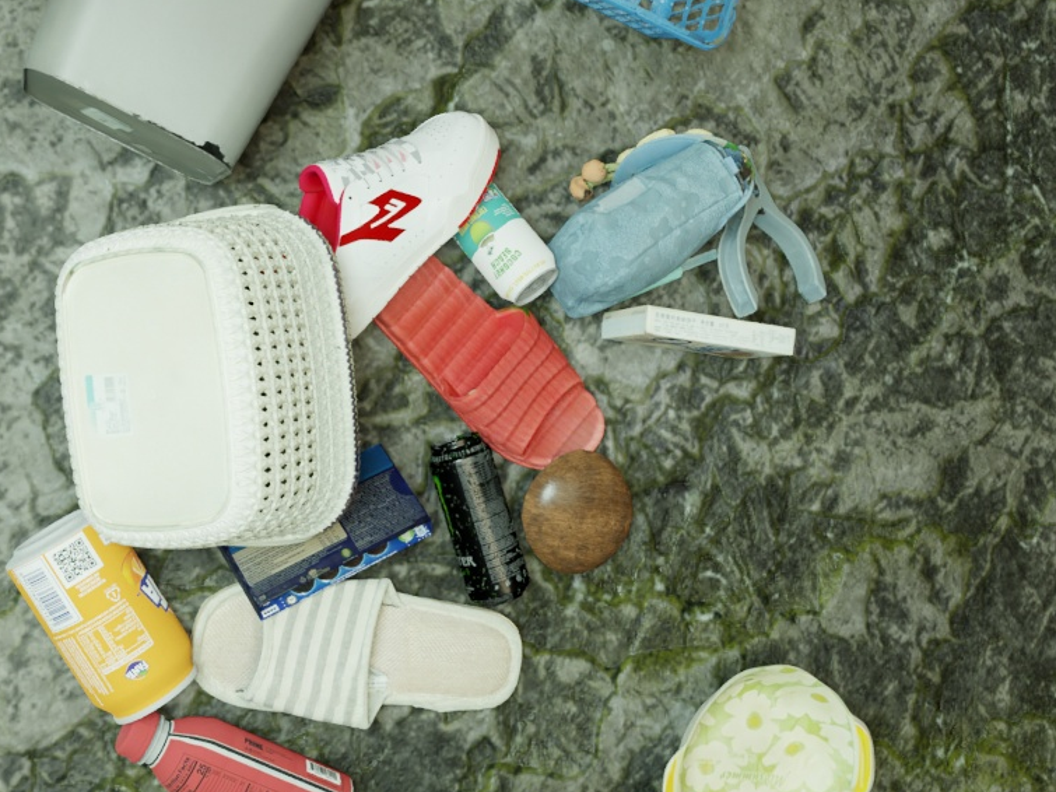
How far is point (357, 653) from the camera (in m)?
0.98
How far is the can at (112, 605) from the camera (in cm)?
91.3
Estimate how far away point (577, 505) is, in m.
1.07
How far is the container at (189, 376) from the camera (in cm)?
88.2
